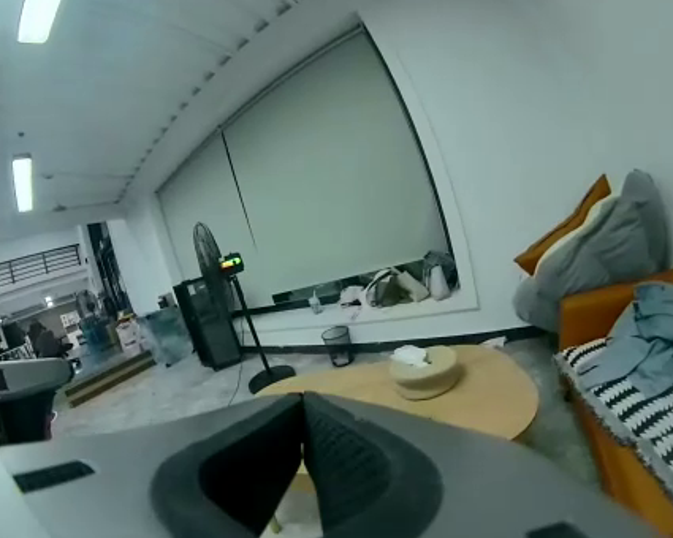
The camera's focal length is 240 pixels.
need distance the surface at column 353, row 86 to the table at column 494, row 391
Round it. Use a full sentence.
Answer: The distance from the surface at column 353, row 86 to the table at column 494, row 391 is 2.1 m.
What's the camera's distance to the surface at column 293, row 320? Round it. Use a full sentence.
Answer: The surface at column 293, row 320 is at a depth of 2.2 m.
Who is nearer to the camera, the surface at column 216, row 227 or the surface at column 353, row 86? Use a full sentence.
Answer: Out of the surface at column 216, row 227 and the surface at column 353, row 86, closest to the camera is the surface at column 353, row 86.
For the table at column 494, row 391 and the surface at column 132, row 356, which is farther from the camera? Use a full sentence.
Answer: Between the surface at column 132, row 356 and the table at column 494, row 391, the one that lies farther from the camera is the surface at column 132, row 356.
